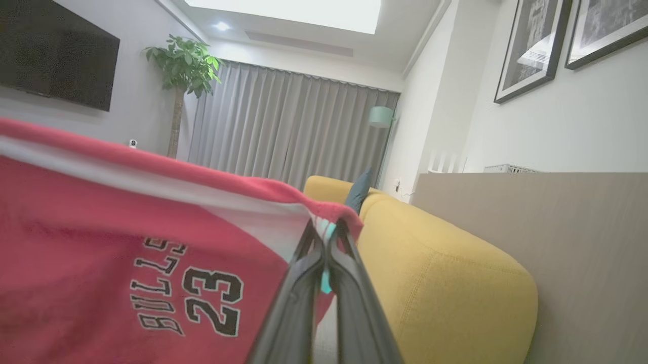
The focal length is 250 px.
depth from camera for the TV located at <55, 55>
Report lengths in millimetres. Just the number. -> 1843
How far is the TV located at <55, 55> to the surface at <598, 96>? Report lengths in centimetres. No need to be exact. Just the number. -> 335
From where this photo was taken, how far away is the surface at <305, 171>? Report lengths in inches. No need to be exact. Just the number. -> 153
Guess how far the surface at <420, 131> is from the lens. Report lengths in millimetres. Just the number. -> 1964
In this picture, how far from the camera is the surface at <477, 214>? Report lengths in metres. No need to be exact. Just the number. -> 0.90
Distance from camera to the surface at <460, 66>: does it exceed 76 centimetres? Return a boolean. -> True
